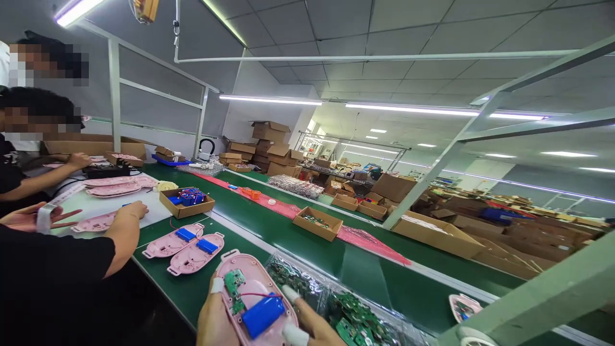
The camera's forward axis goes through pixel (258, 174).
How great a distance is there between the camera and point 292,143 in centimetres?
382.9

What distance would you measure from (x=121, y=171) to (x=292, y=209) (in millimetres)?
1115

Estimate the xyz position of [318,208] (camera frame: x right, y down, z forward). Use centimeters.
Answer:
(54.4, 40.8, 136.1)

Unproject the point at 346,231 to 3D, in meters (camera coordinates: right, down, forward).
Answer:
(0.497, 0.429, 0.851)

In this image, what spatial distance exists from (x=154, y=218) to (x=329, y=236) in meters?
0.781

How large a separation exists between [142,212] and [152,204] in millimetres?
204

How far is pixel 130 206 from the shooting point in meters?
0.512

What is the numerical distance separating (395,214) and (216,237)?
1182mm

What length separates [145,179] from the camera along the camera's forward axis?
96.0cm

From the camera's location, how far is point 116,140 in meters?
1.216

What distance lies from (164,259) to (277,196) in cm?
122.9

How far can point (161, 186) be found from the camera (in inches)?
32.80

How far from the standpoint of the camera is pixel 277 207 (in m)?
0.965

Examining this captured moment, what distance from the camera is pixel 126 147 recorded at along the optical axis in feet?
4.657

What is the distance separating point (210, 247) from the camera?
0.517 metres

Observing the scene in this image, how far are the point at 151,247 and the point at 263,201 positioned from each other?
0.643 m

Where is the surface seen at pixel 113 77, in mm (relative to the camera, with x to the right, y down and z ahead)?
(-946, -834, 987)

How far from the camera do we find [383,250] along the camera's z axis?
2.428ft
